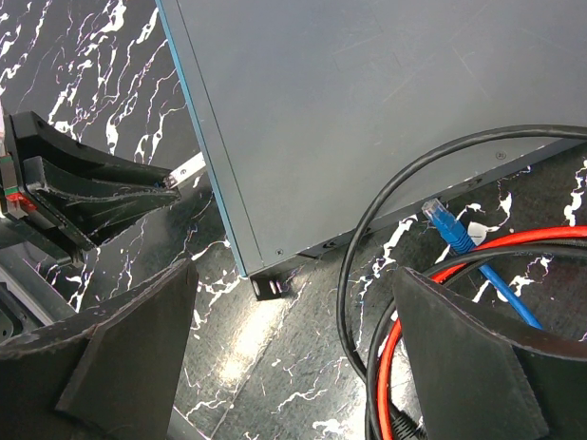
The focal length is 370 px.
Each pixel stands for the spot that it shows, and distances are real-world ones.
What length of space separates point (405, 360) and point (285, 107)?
0.672ft

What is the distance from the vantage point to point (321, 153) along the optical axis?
26.5 centimetres

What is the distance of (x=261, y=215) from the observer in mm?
273

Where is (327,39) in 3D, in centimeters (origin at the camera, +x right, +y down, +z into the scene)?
(2.5, -13.4, 27.8)

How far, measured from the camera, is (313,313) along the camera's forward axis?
292 mm

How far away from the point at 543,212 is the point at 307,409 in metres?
0.22

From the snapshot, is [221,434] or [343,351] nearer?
[343,351]

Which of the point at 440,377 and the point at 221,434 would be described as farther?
the point at 221,434

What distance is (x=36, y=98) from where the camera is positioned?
45.3 cm

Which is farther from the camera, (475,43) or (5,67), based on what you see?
(5,67)

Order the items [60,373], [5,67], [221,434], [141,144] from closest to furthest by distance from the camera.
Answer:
[60,373]
[221,434]
[141,144]
[5,67]

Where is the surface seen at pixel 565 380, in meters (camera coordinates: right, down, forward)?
(0.039, 0.023, 0.053)

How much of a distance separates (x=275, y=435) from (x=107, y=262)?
232 mm

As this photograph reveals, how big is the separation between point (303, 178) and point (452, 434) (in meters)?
0.20

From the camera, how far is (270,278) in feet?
0.96

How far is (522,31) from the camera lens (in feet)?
0.76

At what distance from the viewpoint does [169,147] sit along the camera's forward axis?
0.37 meters

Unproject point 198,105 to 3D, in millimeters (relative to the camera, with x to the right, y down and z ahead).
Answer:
(-78, -94, 310)

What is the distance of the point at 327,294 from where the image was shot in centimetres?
29.1

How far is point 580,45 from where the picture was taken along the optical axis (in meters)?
0.22

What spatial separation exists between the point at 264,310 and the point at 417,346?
0.663 ft

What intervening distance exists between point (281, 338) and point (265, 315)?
0.075 feet

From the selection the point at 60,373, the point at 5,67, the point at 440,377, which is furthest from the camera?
the point at 5,67
